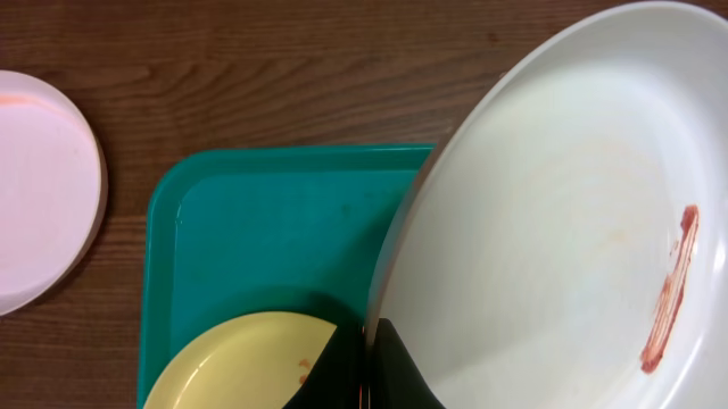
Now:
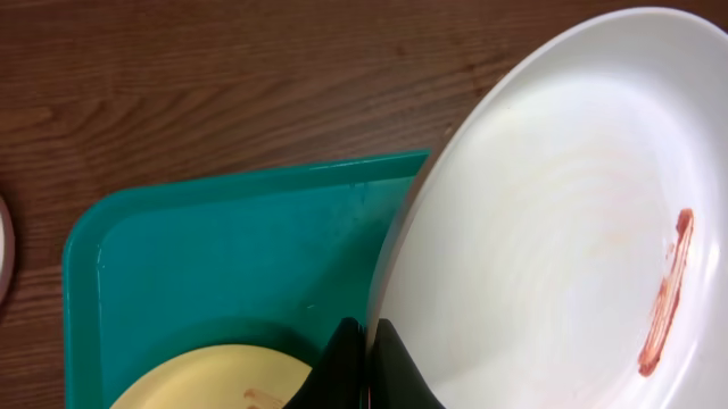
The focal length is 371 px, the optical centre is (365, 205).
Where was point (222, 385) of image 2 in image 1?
[279, 351]
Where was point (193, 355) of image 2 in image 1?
[256, 317]
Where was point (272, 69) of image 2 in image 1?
[358, 46]
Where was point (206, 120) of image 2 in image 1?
[289, 91]
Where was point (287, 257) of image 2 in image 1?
[354, 235]
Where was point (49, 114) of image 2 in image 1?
[147, 73]
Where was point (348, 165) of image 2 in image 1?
[426, 149]
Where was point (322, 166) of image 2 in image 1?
[399, 148]
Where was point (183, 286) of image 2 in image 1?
[252, 251]
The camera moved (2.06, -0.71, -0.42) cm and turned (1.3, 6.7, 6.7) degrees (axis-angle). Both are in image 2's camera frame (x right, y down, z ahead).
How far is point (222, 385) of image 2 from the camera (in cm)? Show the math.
Match in image 1: (279, 351)
Lens distortion: small
With the camera's turn undone = (279, 351) rotated by (-1.3, -6.7, -6.7) degrees = (250, 378)
Shift in x = 250 - 222 = 28 px
Pixels from centre = 250 - 365 = -115 px
Depth = (focal length * move right - pixels from centre * move ahead) / shift = (371 * 2.06 - (-115) * (-0.42)) / 28 = (764.26 - 48.3) / 28 = 715.96 / 28 = 25.6 cm
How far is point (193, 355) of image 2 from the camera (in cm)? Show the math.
Match in image 1: (256, 317)
Lens distortion: small
With the camera's turn undone = (256, 317) rotated by (-1.3, -6.7, -6.7) degrees = (221, 346)
Shift in x = 221 - 193 = 28 px
Pixels from centre = 221 - 365 = -144 px
Depth = (focal length * move right - pixels from centre * move ahead) / shift = (371 * 2.06 - (-144) * (-0.42)) / 28 = (764.26 - 60.48) / 28 = 703.78 / 28 = 25.1 cm
